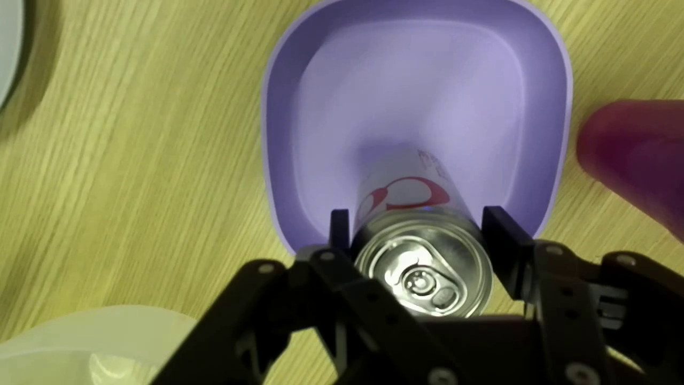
Between the point at (325, 66) and the point at (593, 224), the one that comes first in depth is the point at (325, 66).
Straight-line distance, the point at (325, 66) to the purple plate near (416, 97): 2.4 inches.
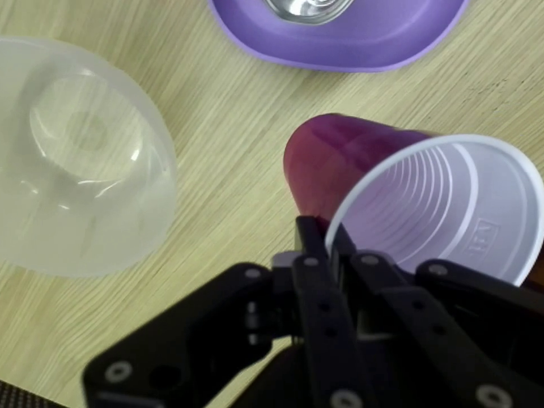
Between the point at (238, 43) and the bowl near (41, 187), the one that comes first in depth is the point at (238, 43).
Straight-line distance, the magenta cup near (330, 153) to the bowl near (41, 187): 12.1 inches.
